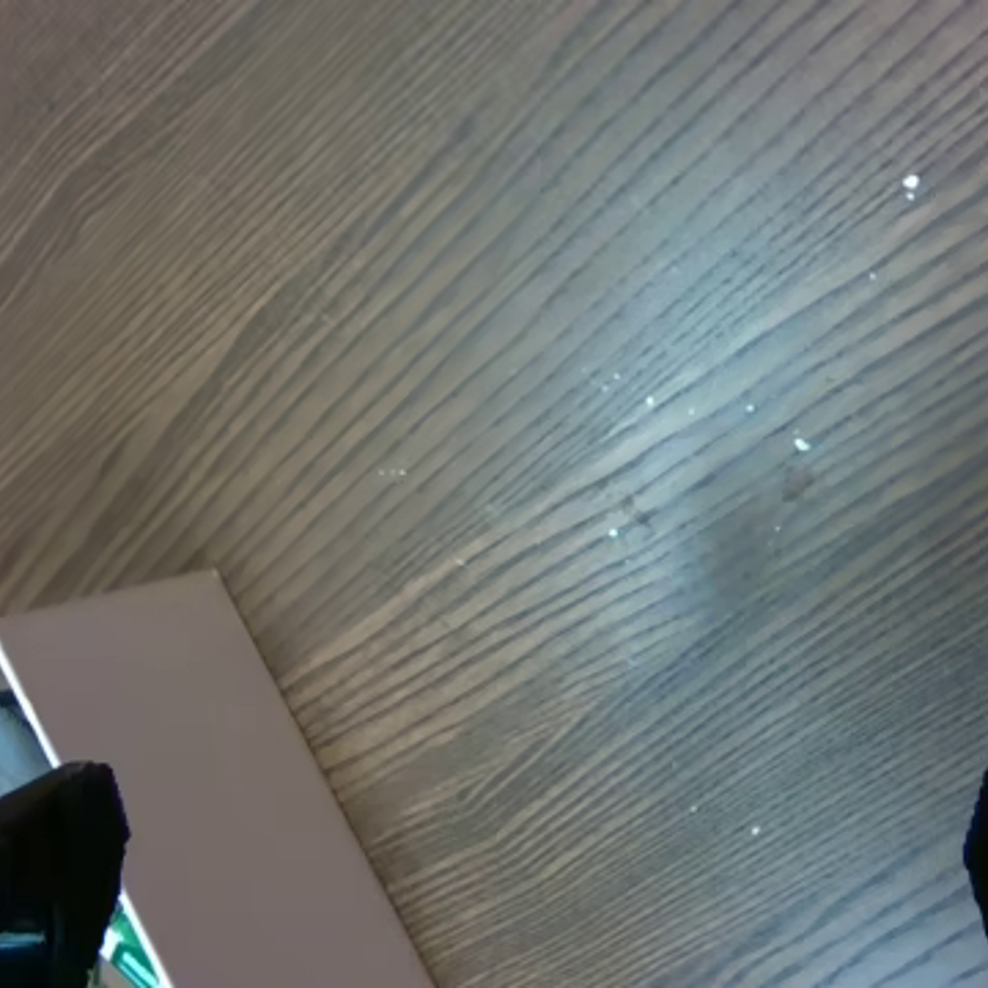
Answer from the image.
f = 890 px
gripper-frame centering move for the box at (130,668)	left by 13.4 cm, down by 10.5 cm
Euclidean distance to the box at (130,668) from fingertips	24.1 cm
